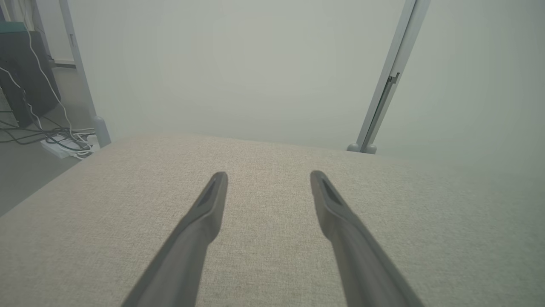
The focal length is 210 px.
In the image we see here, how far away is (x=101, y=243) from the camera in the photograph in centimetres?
19.0

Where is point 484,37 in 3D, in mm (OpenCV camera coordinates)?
(633, -332, 586)

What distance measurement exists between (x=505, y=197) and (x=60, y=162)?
1.432 metres

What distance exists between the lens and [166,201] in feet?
0.803

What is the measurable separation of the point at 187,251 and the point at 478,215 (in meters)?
0.383

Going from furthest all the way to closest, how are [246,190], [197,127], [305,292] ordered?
[197,127]
[246,190]
[305,292]

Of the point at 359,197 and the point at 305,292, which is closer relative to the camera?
the point at 305,292

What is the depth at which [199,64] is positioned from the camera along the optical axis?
63.1cm

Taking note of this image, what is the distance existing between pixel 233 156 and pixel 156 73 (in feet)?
1.569

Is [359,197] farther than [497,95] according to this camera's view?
No

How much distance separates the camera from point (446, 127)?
2.420ft

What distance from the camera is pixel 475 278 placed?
192mm

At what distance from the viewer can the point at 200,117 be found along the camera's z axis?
0.714m

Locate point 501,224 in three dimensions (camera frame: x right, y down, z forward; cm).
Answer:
(30.8, 10.1, 26.6)

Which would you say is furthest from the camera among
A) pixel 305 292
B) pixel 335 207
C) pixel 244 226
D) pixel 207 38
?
pixel 207 38

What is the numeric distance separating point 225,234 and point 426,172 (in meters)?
0.371

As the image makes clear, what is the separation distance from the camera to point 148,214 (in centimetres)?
22.5

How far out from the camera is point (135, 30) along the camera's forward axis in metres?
0.582

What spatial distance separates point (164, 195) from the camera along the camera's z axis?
0.829ft

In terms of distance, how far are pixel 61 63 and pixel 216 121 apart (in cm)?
228.5

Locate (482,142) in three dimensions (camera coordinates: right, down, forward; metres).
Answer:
(0.796, -0.025, 0.764)

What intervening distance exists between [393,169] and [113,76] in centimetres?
80.6

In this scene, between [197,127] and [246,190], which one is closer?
[246,190]
